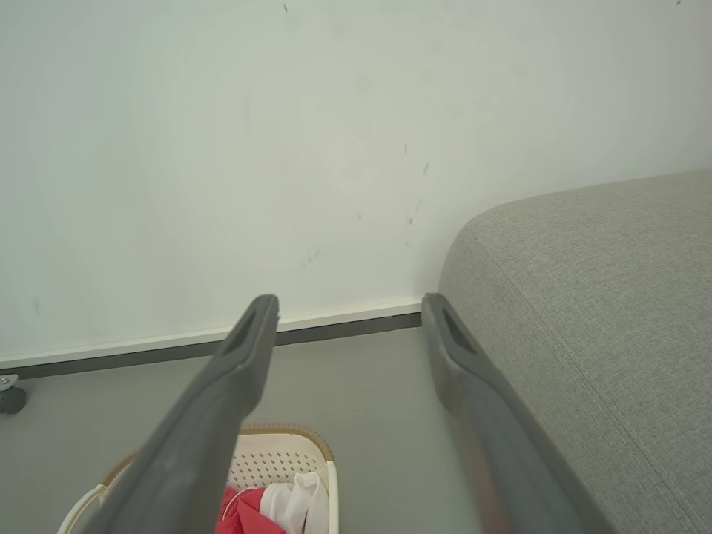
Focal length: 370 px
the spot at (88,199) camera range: 63 centimetres.
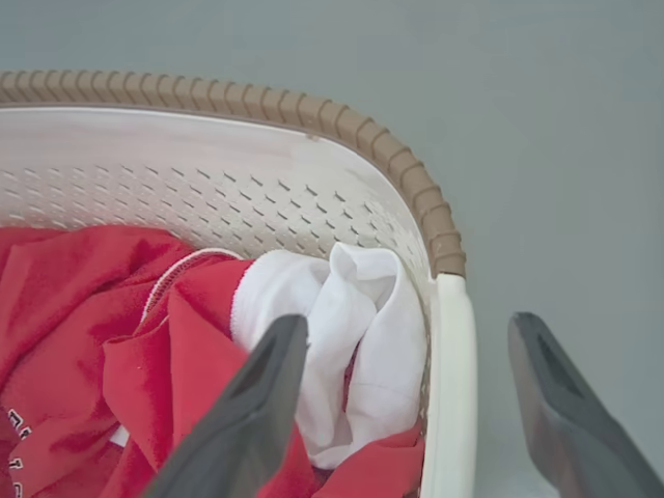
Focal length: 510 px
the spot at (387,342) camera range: 20 centimetres.
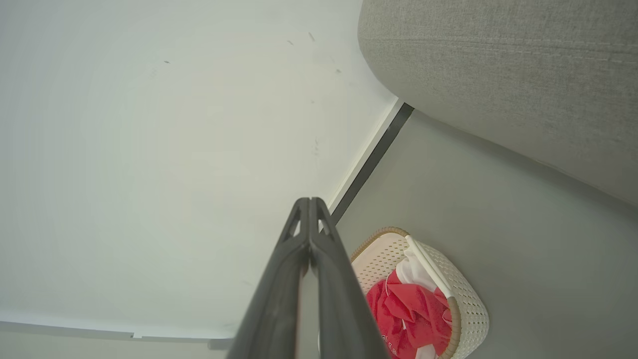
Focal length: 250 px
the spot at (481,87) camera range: 22 centimetres.
